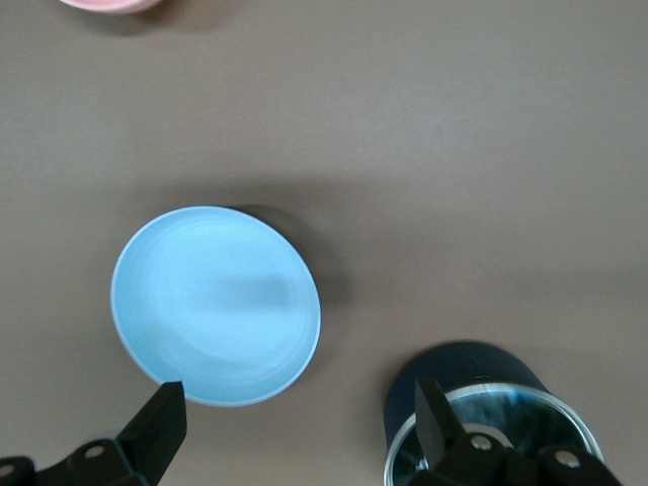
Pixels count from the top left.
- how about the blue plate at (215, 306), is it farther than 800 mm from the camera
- Nope.
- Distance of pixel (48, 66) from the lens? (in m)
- ~0.349 m.
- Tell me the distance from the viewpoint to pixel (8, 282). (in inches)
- ~15.7 in.
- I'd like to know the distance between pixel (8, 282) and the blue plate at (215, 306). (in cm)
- ~21.8 cm.
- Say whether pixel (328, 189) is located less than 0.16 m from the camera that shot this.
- Nope.
